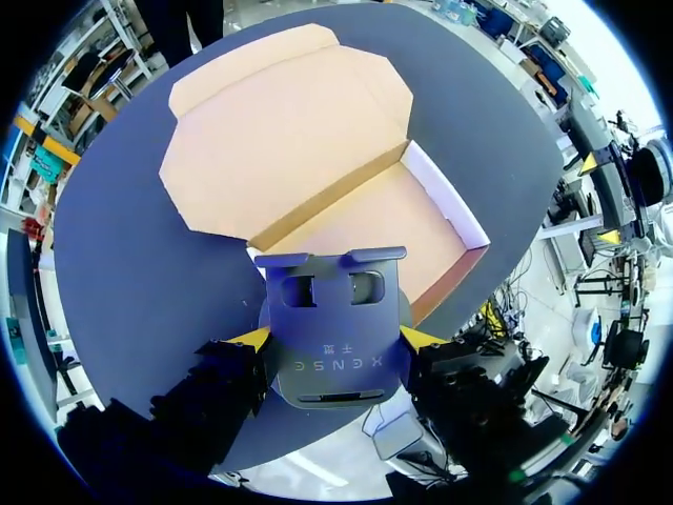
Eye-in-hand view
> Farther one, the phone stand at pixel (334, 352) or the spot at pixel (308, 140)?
The spot at pixel (308, 140)
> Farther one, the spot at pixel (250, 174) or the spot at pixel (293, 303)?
The spot at pixel (250, 174)
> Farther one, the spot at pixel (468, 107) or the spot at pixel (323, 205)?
The spot at pixel (468, 107)
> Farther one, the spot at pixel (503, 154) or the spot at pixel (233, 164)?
The spot at pixel (503, 154)
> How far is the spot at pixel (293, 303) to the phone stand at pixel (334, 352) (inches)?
1.2 inches
